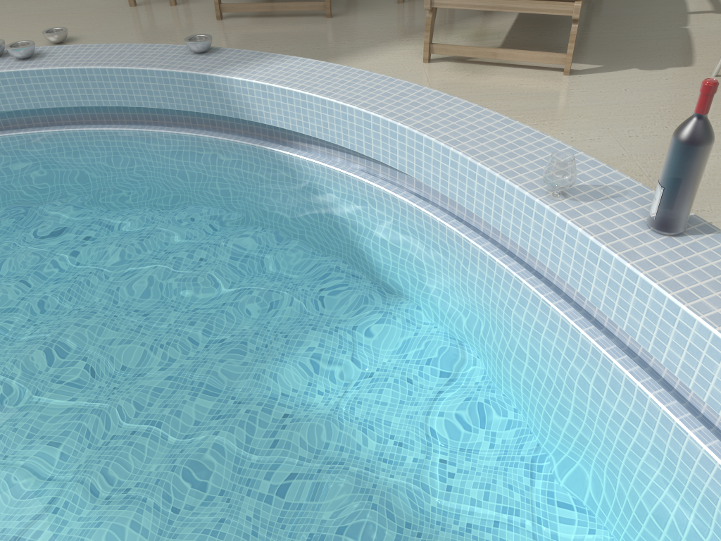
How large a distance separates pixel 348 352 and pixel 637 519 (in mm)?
895

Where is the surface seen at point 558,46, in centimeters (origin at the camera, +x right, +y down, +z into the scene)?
(104, -118, 329)

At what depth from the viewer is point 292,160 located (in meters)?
2.95

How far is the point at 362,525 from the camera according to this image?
58.4 inches

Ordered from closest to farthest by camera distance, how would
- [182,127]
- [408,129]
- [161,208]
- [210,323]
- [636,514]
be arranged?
[636,514]
[210,323]
[408,129]
[161,208]
[182,127]

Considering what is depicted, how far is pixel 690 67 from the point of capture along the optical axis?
2.99 meters

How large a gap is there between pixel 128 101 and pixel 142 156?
0.35m

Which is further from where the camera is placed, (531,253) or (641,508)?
(531,253)

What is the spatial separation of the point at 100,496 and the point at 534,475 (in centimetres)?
109

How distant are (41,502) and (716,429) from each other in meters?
1.75

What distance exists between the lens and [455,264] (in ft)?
7.43

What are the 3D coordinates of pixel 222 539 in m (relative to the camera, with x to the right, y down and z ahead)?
(-0.33, 0.63, 1.47)

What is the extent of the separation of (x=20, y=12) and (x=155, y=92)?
191 cm

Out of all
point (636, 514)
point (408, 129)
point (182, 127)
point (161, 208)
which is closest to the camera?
point (636, 514)

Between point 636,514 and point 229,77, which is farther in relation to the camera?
point 229,77

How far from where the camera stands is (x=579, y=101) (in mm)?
2725

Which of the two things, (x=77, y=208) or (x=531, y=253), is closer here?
(x=531, y=253)

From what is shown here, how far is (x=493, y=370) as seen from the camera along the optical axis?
186 cm

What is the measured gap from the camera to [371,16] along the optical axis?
384cm

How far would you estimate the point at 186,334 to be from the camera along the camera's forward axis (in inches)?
79.9

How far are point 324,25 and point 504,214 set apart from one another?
2.17 meters

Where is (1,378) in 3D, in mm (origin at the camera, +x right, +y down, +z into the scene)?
(-1095, 330, 1906)

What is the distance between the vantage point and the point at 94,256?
2.39 meters
